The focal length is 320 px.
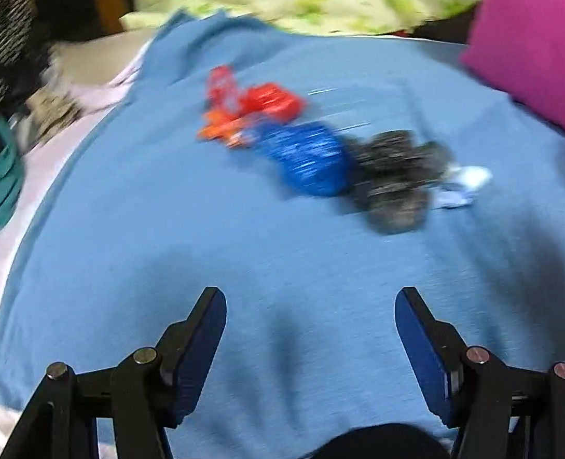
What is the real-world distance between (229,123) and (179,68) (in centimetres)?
27.7

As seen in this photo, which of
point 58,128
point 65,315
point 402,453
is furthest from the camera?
point 58,128

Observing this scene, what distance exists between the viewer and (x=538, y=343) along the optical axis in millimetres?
196

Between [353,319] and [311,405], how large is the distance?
7.5 cm

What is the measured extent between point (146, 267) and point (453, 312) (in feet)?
0.891

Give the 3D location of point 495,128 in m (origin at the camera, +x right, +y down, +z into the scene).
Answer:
(0.301, -0.141, 0.361)

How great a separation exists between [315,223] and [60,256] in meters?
0.285

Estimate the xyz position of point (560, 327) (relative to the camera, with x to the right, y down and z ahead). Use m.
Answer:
(0.250, 0.097, 0.198)

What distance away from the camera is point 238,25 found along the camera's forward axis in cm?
57.7

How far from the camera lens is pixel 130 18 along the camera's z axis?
66.6 cm

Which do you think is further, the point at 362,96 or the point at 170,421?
the point at 362,96

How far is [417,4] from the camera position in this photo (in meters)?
0.693

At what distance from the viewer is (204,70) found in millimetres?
548

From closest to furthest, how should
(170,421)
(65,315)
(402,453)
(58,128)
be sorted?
(170,421) < (402,453) < (65,315) < (58,128)

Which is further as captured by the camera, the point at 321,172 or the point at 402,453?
the point at 321,172

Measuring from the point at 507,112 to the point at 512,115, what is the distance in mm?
10

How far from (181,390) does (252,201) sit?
25.6 cm

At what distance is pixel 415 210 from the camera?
0.253m

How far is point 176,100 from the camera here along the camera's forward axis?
1.585 feet

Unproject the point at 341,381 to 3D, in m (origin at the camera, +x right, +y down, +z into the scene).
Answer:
(0.041, 0.112, 0.213)

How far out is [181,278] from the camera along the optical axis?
0.271 meters

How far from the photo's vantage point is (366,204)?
0.271 metres

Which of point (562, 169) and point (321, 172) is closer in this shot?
point (321, 172)
